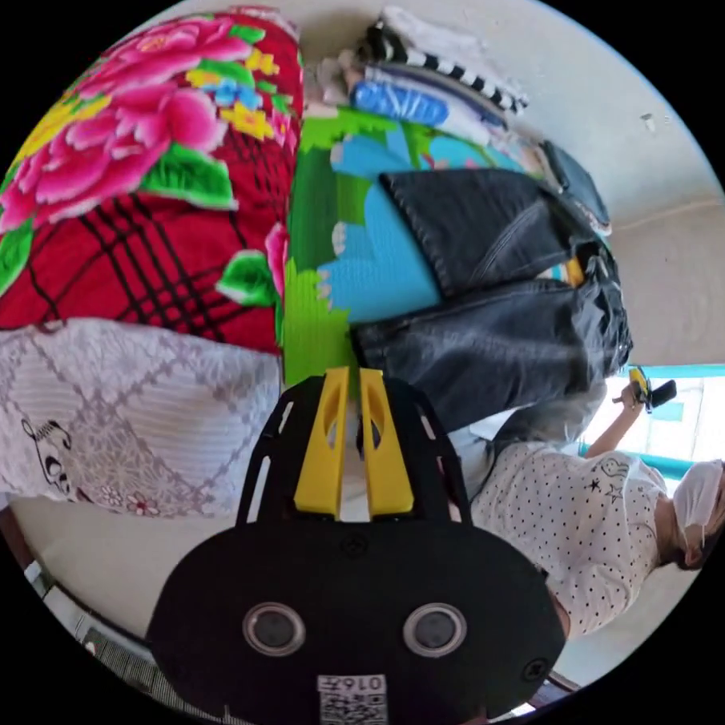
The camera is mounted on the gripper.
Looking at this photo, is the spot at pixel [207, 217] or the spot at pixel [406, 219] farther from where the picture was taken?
spot at pixel [406, 219]

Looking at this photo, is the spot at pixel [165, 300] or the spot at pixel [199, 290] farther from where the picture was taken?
spot at pixel [199, 290]

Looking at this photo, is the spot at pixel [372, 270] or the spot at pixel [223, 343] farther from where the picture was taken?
spot at pixel [372, 270]

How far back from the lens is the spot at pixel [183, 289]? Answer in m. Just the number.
0.143

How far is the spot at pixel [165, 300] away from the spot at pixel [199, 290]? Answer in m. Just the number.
0.030

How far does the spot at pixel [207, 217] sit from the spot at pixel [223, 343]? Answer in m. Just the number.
0.119

